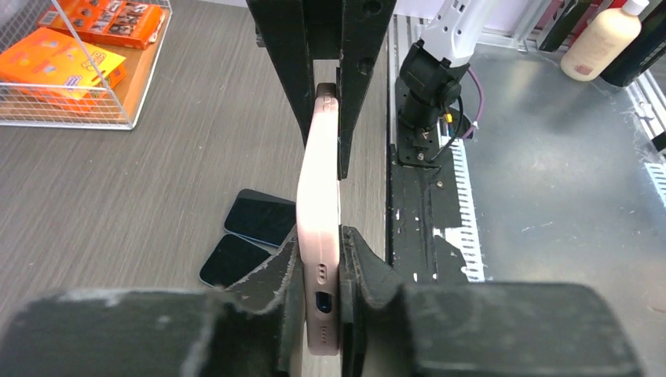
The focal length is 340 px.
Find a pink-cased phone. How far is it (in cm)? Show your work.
Pixel: (317, 195)
Edge pixels: (297, 219), (339, 219)
Apparent size = 339 - 297 = 42 px
Real size ≈ 1.2 cm
Depth = focal length * real size / apparent size = 340 * 1.2 / 42 = 9.7 cm
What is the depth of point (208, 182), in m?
0.494
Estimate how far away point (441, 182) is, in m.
0.533
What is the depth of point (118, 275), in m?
0.415
